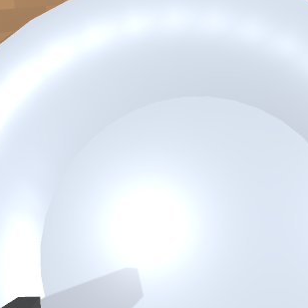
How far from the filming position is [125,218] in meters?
0.194

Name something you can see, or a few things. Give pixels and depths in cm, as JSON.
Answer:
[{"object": "plate", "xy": [187, 191], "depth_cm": 19.6}]

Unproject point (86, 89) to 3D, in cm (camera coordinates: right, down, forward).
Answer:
(-2.3, -2.2, 19.3)

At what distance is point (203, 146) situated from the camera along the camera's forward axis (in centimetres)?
19.8

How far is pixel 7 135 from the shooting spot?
0.619ft

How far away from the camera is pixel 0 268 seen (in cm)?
18.6

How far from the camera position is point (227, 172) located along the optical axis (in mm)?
197

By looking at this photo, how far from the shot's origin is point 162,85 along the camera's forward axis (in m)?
0.198

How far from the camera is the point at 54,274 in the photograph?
0.191m

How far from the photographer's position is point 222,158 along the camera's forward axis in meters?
0.197
